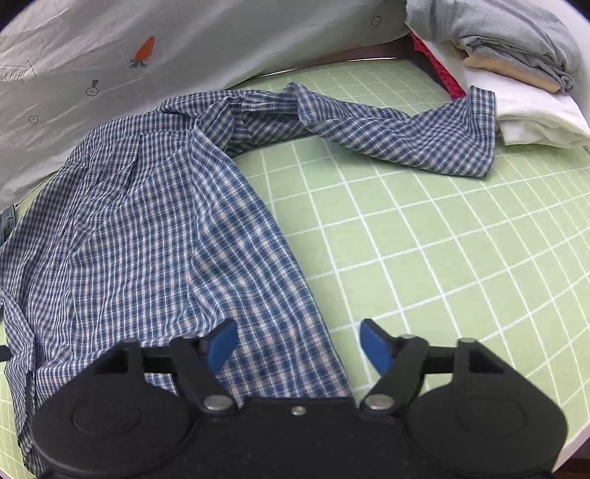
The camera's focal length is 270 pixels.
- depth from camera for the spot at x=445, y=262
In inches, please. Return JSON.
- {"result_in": 8.4}
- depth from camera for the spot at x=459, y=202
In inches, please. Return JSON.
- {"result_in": 9.6}
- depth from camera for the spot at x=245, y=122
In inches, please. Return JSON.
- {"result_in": 12.0}
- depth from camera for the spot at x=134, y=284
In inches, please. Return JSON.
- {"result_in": 9.5}
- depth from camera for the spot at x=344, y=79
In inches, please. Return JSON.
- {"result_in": 16.6}
